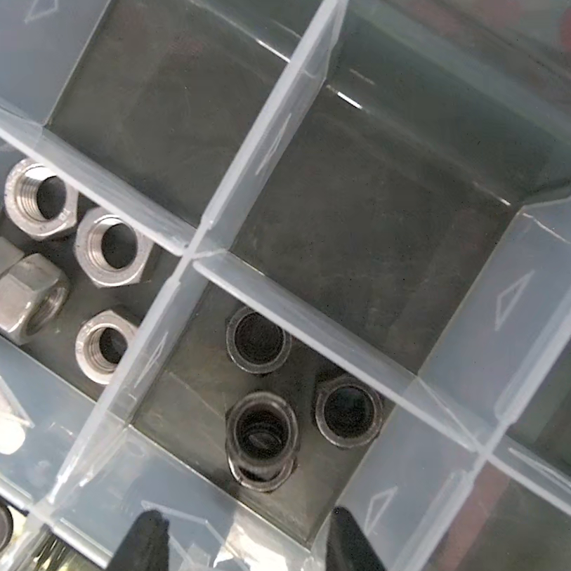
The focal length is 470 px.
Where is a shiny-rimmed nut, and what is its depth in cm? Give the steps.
Pixel: (31, 180)
Endpoints: (8, 175), (71, 229)
Size in the image = √((71 - 8)² + (229 - 175)²) = 83 px
Real size ≈ 2.5 cm
Depth = focal length · real size / size in the image = 470 · 2.5 / 83 = 14.2 cm
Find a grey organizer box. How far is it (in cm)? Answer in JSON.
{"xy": [522, 321], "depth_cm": 10.9}
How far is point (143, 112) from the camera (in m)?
0.156
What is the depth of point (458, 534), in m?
0.153
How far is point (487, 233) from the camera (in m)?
0.148
